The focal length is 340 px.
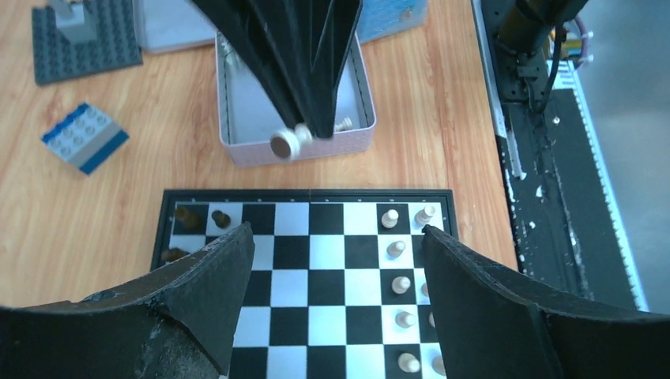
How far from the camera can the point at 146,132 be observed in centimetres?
41.5

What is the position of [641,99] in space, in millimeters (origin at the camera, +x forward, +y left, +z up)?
(461, -410, 128)

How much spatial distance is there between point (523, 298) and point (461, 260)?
0.096 ft

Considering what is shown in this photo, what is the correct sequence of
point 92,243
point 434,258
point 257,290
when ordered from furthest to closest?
point 92,243
point 257,290
point 434,258

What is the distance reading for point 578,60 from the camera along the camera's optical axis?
18.89 inches

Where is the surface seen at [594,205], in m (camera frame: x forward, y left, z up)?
(0.402, -0.301, -0.015)

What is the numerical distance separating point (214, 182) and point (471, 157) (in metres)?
0.311

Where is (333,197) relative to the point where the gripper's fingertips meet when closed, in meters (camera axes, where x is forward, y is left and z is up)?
(0.224, 0.007, 0.013)

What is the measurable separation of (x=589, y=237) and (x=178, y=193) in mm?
462

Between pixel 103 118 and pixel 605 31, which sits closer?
pixel 103 118

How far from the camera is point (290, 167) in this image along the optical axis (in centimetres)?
40.6

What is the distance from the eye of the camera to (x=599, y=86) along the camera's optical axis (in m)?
0.467

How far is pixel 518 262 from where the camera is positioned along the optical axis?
38.2cm

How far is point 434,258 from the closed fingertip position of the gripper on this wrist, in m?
0.042

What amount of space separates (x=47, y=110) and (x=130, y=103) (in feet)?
0.326

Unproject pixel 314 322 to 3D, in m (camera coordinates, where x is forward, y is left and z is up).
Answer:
(0.327, 0.025, -0.125)

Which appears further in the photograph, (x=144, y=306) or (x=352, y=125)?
(x=352, y=125)

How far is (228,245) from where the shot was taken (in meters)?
0.115

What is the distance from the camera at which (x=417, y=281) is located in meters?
0.346

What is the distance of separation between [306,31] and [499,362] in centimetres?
15.0

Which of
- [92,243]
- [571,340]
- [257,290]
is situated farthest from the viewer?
[92,243]

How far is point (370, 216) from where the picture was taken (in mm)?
367

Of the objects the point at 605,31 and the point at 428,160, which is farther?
the point at 605,31

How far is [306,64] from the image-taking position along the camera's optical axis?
162 millimetres

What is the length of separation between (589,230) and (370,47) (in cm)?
35.9

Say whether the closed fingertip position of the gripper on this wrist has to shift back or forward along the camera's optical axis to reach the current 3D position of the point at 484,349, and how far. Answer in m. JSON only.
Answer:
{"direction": "back", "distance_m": 0.062}

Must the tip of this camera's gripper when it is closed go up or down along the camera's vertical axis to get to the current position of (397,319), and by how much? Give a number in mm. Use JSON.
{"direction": "down", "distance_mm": 104}
